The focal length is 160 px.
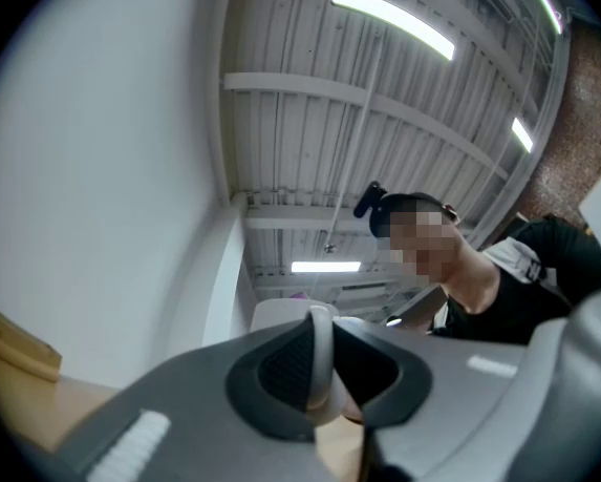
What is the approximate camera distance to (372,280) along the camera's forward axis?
3713 millimetres

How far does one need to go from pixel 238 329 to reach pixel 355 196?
2.779 meters

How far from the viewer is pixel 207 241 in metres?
1.374

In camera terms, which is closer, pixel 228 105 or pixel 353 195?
pixel 228 105

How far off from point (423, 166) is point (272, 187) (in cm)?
226.5

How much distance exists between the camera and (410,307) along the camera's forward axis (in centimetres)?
477.1

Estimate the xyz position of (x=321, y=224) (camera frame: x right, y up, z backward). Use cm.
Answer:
(28.8, 23.3, -214.9)

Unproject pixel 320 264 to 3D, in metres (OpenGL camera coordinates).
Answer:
(0.305, -0.356, -2.395)

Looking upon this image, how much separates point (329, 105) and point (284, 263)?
275.3 cm

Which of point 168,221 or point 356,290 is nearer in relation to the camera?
point 168,221

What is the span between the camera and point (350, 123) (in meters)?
1.507

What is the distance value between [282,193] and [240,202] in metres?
0.578

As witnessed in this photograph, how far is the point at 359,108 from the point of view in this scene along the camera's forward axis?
1.381m

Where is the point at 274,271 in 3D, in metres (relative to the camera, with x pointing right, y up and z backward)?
(-0.579, -0.668, -3.430)

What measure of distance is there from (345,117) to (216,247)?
1.903 metres

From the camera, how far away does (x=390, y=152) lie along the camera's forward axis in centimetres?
174.4

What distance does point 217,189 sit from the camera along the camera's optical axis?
1598 millimetres

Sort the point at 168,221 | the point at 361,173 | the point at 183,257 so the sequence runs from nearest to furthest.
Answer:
the point at 168,221 → the point at 183,257 → the point at 361,173

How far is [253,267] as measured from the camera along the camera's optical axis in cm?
327.3

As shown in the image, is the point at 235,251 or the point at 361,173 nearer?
the point at 235,251

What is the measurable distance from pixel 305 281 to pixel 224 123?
323.3 centimetres

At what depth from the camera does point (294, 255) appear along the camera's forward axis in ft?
10.192

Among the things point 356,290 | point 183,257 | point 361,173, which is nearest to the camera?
point 183,257
